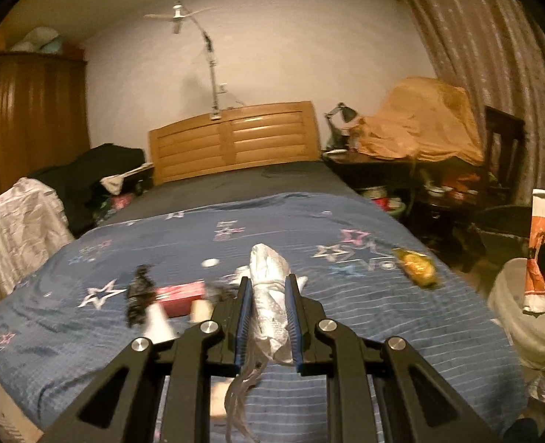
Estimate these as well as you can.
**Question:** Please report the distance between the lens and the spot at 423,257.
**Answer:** 345 mm.

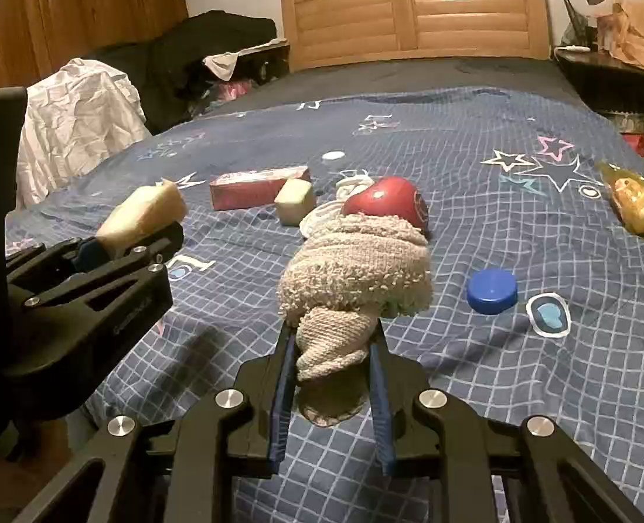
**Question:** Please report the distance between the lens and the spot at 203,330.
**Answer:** 261 mm.

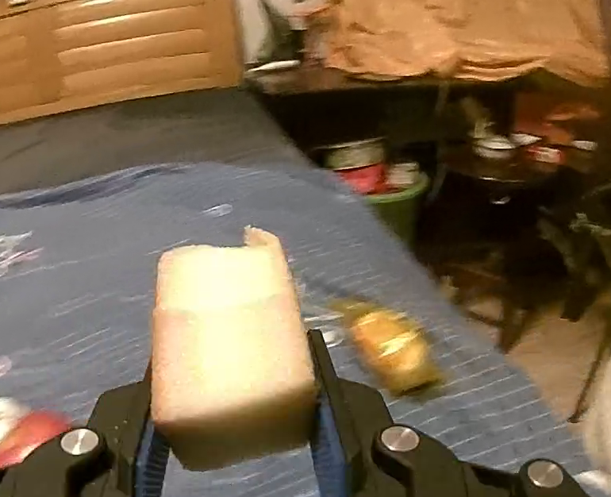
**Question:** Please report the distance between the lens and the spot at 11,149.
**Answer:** 1236 mm.

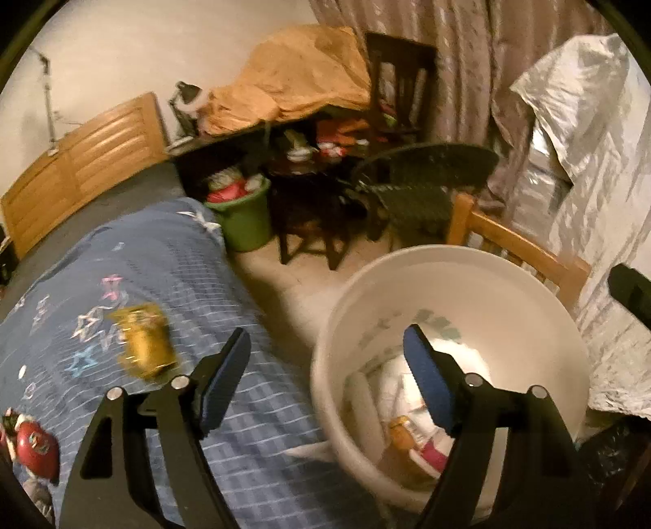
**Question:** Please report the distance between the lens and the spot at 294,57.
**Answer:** 981 mm.

